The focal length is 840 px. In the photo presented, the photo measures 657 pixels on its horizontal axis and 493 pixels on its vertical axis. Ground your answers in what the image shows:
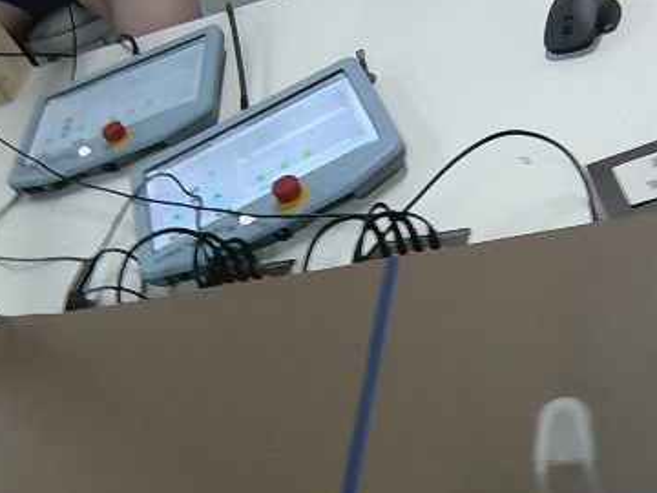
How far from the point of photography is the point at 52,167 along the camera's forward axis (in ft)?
3.645

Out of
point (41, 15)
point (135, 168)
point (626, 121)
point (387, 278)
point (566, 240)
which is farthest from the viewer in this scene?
point (41, 15)

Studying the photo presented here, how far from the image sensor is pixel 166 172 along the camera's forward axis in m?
0.985

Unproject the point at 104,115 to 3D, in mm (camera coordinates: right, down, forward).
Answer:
(-291, -169, 1151)

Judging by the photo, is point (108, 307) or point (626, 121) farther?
point (626, 121)

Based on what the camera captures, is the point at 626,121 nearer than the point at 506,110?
Yes

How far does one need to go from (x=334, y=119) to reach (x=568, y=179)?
10.92 inches

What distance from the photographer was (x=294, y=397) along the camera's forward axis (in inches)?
22.31

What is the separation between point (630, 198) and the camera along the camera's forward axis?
615 millimetres

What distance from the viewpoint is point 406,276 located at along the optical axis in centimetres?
60.3

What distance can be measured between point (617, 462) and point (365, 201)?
45.4cm

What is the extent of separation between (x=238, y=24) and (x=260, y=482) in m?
0.854

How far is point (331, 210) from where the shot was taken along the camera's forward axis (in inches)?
33.01

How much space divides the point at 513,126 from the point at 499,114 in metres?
0.032

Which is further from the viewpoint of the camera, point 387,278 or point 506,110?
point 506,110

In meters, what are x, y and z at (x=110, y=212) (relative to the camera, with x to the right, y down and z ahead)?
(-0.257, -0.039, 1.033)

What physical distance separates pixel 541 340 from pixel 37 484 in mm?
368

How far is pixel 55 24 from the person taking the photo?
1.618 meters

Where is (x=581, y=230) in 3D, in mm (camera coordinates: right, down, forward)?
(172, -11, 564)

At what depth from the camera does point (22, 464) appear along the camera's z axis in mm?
628

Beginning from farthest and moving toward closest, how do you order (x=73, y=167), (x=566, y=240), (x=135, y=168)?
(x=73, y=167) > (x=135, y=168) > (x=566, y=240)

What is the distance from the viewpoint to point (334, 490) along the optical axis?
50.0cm

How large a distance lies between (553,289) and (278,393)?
198 millimetres
